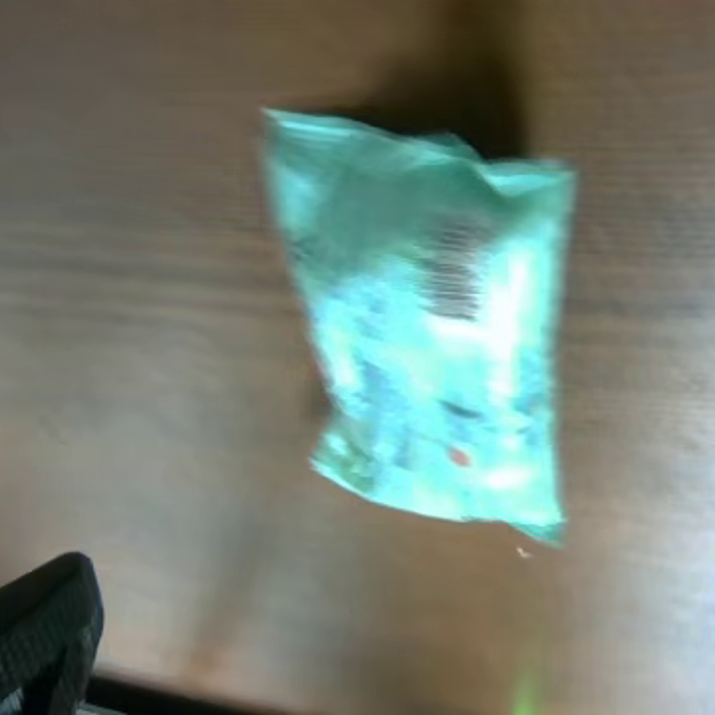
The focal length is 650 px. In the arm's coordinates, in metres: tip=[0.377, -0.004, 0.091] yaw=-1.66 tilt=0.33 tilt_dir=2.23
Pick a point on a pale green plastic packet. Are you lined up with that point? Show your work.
Pale green plastic packet: pixel (424, 229)
Going straight down, the gripper lands at: (480, 337)
Gap right in the image ≈ -0.014 m
Gap up in the image ≈ 0.024 m
Image right, in the arm's axes = (cos(yaw), sin(yaw)) = (cos(-1.66), sin(-1.66)) = (-0.089, -0.996)
Image up, in the arm's axes = (-sin(yaw), cos(yaw)) = (0.996, -0.089)
Move = gap right × image right + gap up × image up = -0.014 × (-0.089, -0.996) + 0.024 × (0.996, -0.089) = (0.025, 0.012) m
New position = tip + move = (0.377, -0.004) + (0.025, 0.012) = (0.402, 0.008) m
Distance to move = √(0.025² + 0.012²) = 0.028 m
Lined up (within 0.02 m)? 0.028 ≥ 0.02, so no
